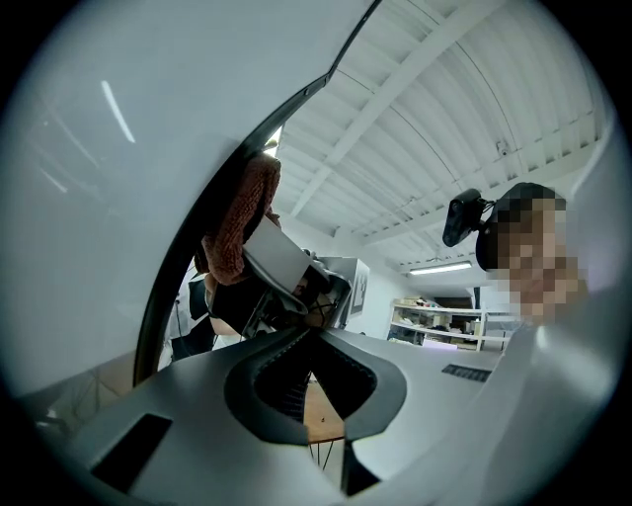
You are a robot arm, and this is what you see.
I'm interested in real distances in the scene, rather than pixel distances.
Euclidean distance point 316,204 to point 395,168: 4.4 feet.
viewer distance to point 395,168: 4.4 feet.
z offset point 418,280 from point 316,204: 3.0 feet.
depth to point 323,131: 4.0 feet.
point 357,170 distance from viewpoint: 5.1 feet.
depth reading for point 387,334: 9.5 feet.
